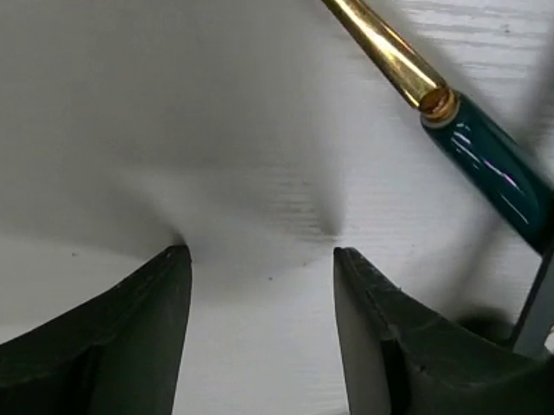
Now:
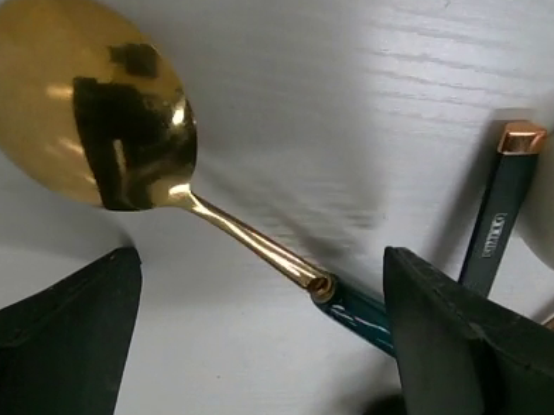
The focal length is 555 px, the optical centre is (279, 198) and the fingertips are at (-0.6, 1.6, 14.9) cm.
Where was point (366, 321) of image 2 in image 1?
[495, 167]
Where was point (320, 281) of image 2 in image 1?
[438, 94]
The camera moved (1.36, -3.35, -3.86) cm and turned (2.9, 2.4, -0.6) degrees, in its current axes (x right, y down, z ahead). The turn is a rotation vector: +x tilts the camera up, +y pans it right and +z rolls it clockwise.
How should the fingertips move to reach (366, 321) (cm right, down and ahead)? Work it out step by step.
Same point in image 1: (495, 167)
Lens distortion: small
Corrected for the turn = (495, 167) rotated by (-2.9, -2.4, 0.6) degrees = (469, 197)
Shift in y = 197 - 321 = -124 px
Pixels from centre = 197 - 198 = -1 px
Depth = (focal length * move down - pixels from centre * move ahead) / shift = (555 * (-3.35) - (-1) * (-3.86)) / (-124) = (-1859.25 - 3.86) / (-124) = -1863.11 / (-124) = 15.0 cm
Right of the camera = (x - centre x) * depth / focal length = (366 - 279) * 15.0 / 555 = 2.4 cm
Down from the camera = (y - centre y) * depth / focal length = (321 - 198) * 15.0 / 555 = 3.3 cm
Offset = (right, down, depth) - fingertips = (2.4, 3.3, 15.0) - (-0.6, 1.6, 14.9) = (3.0, 1.7, 0.1) cm
Is that point where the fingertips would close? maybe
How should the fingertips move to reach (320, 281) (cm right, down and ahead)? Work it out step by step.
Same point in image 1: (438, 94)
Lens distortion: small
Corrected for the turn = (438, 94) rotated by (-2.9, -2.4, 0.6) degrees = (413, 125)
Shift in y = 125 - 281 = -156 px
Pixels from centre = 125 - 198 = -73 px
Depth = (focal length * move down - pixels from centre * move ahead) / shift = (555 * (-3.35) - (-73) * (-3.86)) / (-156) = (-1859.25 - 281.78) / (-156) = -2141.03 / (-156) = 13.7 cm
Right of the camera = (x - centre x) * depth / focal length = (320 - 279) * 13.7 / 555 = 1.0 cm
Down from the camera = (y - centre y) * depth / focal length = (281 - 198) * 13.7 / 555 = 2.0 cm
Offset = (right, down, depth) - fingertips = (1.0, 2.0, 13.7) - (-0.6, 1.6, 14.9) = (1.6, 0.4, -1.2) cm
Is that point where the fingertips would close? yes
